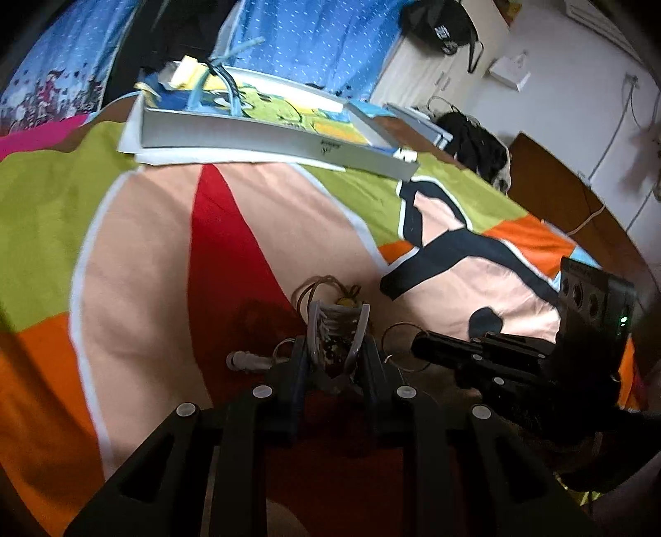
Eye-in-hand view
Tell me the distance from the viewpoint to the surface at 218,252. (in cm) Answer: 16.9 cm.
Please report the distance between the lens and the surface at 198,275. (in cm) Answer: 15.5 cm or so.
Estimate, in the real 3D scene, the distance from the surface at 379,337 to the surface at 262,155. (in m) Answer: I get 0.206 m.
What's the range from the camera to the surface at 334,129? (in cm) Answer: Its depth is about 35.3 cm.
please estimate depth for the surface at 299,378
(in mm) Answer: Somewhere near 90 mm.
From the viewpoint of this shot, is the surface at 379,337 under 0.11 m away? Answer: No
